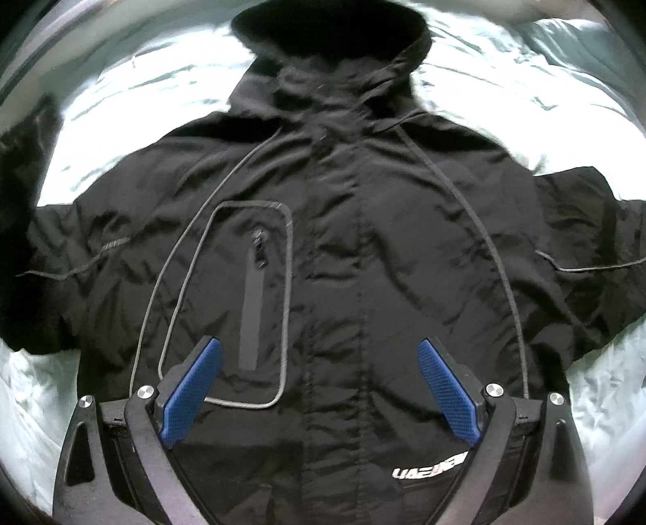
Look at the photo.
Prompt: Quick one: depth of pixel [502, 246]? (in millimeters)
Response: 194mm

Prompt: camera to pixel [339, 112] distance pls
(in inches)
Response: 9.0in

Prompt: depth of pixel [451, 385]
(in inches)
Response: 3.0in

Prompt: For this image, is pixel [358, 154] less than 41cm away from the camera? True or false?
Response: True

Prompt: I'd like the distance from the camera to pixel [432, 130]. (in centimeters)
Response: 22.3cm

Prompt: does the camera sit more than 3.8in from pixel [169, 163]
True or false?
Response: True

